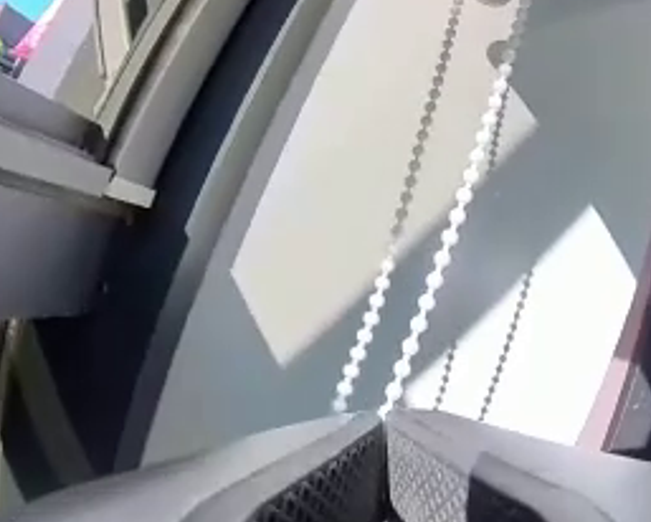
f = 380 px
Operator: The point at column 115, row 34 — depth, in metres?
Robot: 0.206 metres
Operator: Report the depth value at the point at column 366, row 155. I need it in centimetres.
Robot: 22.2 centimetres
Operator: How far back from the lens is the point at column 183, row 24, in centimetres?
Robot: 17.5 centimetres
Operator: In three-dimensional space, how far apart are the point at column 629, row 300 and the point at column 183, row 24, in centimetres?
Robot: 29.2 centimetres
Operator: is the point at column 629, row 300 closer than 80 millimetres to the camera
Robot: no
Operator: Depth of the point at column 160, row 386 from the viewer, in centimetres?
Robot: 24.0 centimetres
